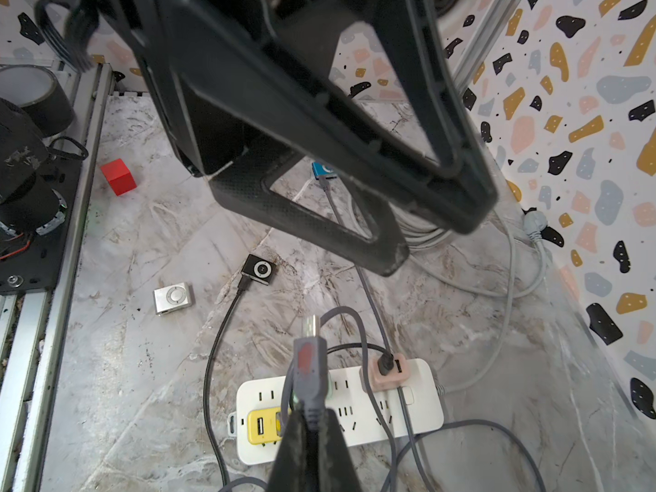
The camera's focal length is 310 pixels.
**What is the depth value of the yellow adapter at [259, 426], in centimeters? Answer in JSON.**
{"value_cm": 27}

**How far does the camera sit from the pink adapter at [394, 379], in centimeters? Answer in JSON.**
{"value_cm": 31}

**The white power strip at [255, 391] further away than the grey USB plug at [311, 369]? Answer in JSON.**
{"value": true}

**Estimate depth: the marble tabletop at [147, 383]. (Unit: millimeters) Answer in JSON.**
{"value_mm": 326}

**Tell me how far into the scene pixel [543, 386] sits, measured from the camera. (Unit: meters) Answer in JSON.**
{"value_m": 0.43}

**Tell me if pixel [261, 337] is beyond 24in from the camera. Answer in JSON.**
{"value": false}

